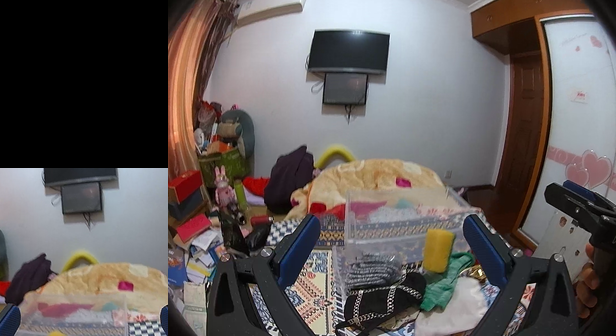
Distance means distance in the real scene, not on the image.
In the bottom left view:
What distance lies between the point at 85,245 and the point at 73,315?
1.326 metres

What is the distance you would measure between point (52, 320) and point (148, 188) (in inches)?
60.82

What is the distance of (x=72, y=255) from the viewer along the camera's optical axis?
5.816 ft

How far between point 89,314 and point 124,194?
4.630 ft

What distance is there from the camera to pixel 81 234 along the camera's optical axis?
171.3cm

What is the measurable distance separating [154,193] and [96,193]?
0.589 meters

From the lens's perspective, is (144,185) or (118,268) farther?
(144,185)

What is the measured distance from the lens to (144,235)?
1.616m

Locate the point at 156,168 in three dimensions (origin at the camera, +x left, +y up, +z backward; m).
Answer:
(-0.732, 0.862, -1.446)

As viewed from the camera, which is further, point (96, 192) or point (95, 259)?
point (95, 259)

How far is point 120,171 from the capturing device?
4.973ft

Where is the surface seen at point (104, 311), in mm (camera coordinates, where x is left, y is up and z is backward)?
(-52, -155, -412)

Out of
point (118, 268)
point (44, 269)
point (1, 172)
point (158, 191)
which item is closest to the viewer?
point (118, 268)

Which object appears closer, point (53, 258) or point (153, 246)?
point (153, 246)

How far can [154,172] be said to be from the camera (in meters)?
1.457

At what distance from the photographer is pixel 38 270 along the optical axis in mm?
1077

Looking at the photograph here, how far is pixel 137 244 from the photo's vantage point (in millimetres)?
1646

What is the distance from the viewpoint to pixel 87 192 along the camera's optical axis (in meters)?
1.539

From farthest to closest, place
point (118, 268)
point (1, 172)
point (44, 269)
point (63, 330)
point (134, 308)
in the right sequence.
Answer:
point (1, 172)
point (44, 269)
point (118, 268)
point (134, 308)
point (63, 330)

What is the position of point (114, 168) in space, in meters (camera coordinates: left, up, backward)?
(-0.289, 0.811, -1.459)

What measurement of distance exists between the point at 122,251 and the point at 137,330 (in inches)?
54.06

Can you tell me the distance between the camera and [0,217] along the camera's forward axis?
1.807 metres

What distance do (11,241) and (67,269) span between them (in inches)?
29.89
